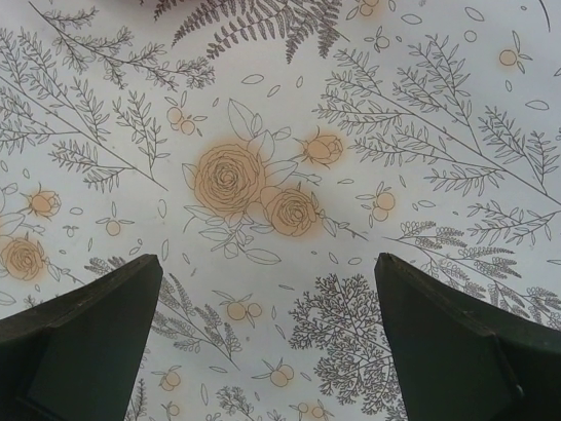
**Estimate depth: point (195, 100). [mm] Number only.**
229

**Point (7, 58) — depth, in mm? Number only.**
237

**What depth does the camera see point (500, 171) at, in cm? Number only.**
21.7

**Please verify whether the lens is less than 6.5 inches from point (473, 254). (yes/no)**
no

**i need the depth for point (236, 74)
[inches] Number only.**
8.9

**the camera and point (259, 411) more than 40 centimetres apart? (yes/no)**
no

